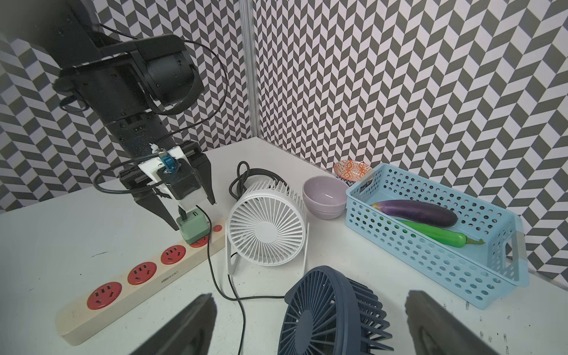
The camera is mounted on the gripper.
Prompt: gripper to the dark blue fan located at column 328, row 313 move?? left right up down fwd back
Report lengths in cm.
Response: right: 2 / down: 10 / forward: 6

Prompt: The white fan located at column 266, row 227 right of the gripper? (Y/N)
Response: N

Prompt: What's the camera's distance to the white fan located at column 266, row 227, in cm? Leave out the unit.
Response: 31

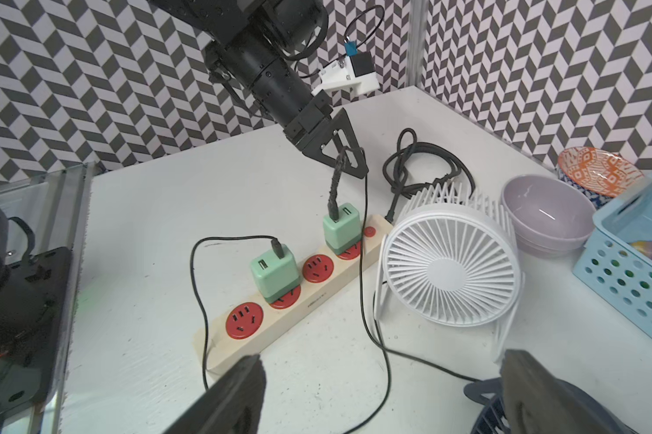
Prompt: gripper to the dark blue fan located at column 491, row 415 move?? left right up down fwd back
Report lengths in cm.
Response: right: 9 / down: 16 / forward: 7

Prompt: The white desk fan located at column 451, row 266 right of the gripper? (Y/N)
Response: Y

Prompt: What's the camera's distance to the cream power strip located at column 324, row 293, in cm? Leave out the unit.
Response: 34

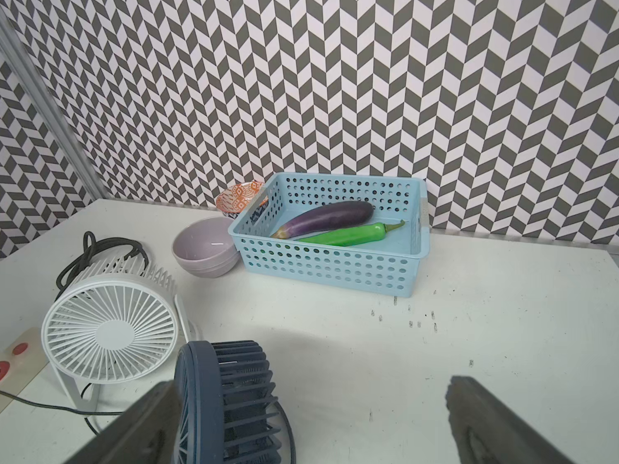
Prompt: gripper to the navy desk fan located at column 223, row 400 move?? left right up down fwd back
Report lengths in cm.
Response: left: 5 / down: 10 / forward: 6

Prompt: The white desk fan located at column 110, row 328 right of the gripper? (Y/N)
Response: N

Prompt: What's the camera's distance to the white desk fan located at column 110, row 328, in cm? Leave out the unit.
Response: 30

